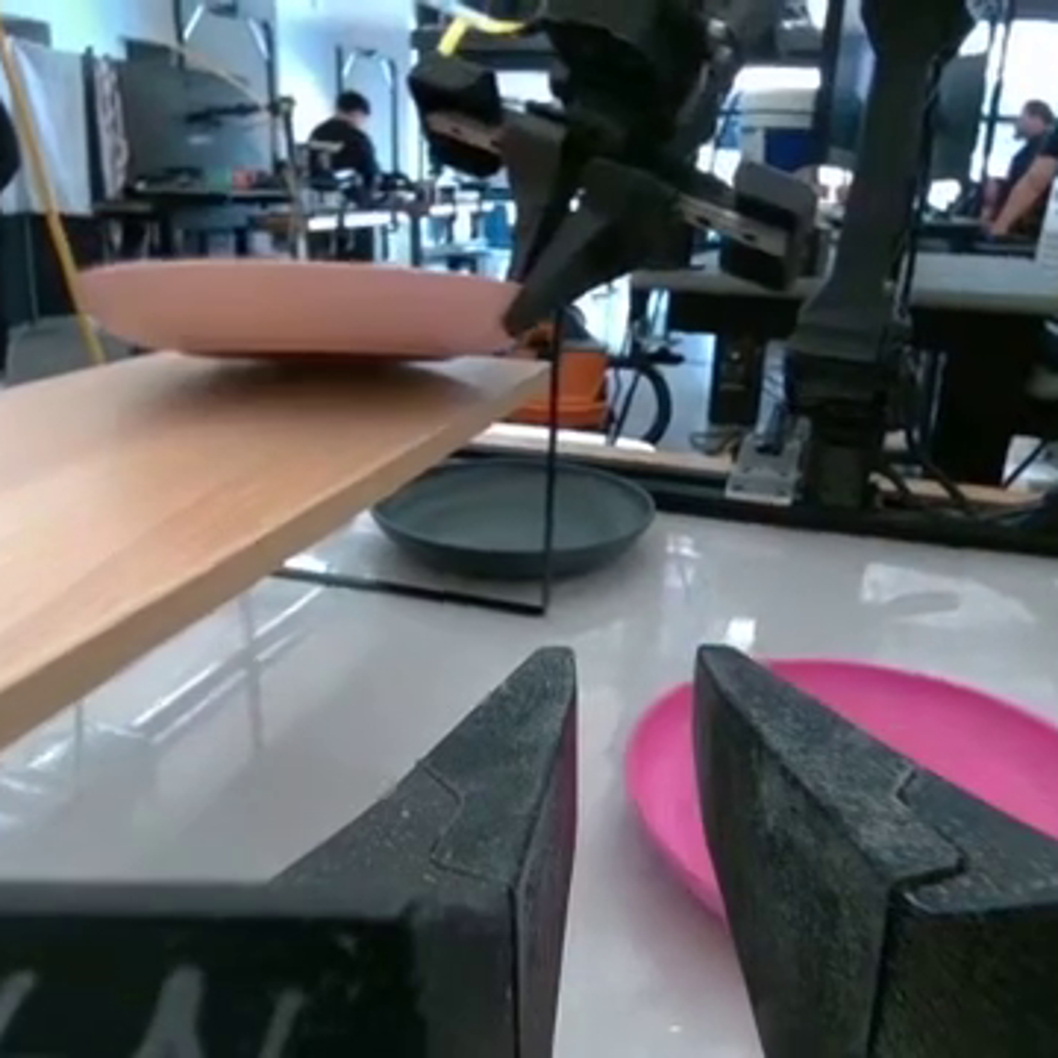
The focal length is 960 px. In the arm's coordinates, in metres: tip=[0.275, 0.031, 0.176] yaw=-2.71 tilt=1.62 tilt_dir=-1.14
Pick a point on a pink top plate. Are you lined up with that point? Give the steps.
Pink top plate: pixel (339, 310)
Where the gripper would land if lowered straight down: below the image
Error right in the image: about -0.095 m
Error up in the image: about 0.290 m
Image right, in the arm's axes = (cos(yaw), sin(yaw)) = (cos(-2.71), sin(-2.71)) = (-0.908, -0.418)
Image up, in the arm's axes = (-sin(yaw), cos(yaw)) = (0.418, -0.908)
Move = error right * image right + error up * image up = -0.095 * (-0.908, -0.418) + 0.290 * (0.418, -0.908) = (0.207, -0.224) m
Goal = tip + move = (0.275, 0.031) + (0.207, -0.224) = (0.482, -0.193) m
Distance to move = sqrt(0.207^2 + (-0.224)^2) = 0.305 m
Lined up (within 0.02 m)? 0.305 >= 0.02, so no
